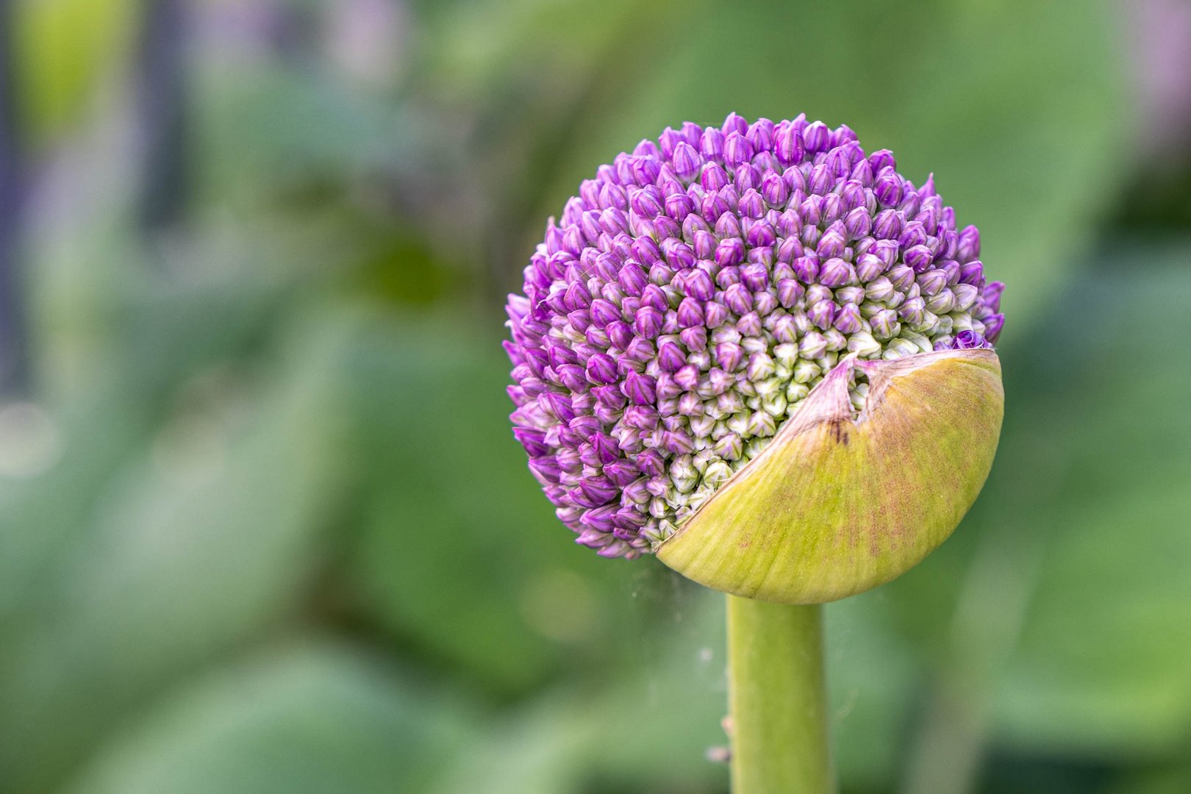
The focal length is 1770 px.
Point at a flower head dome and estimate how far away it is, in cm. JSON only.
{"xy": [720, 309], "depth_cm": 19.0}
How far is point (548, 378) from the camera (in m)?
0.200
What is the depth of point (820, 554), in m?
0.185
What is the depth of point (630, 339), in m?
0.194
